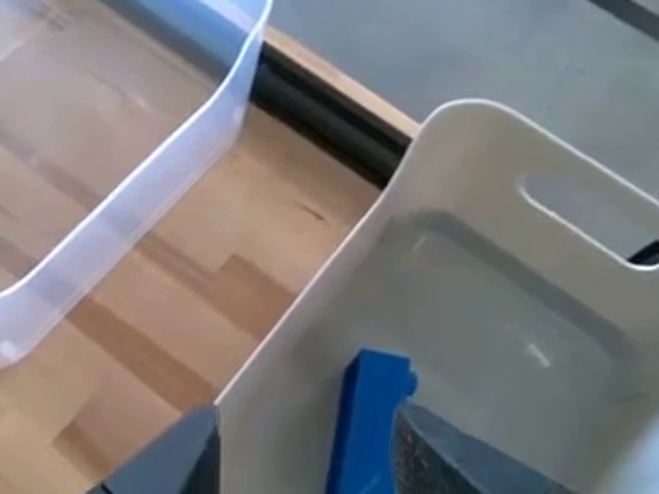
the blue block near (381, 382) offset from the gripper tips along pointing direction:
12 centimetres
L/R offset from the jaws to the blue block:
right by 4 centimetres
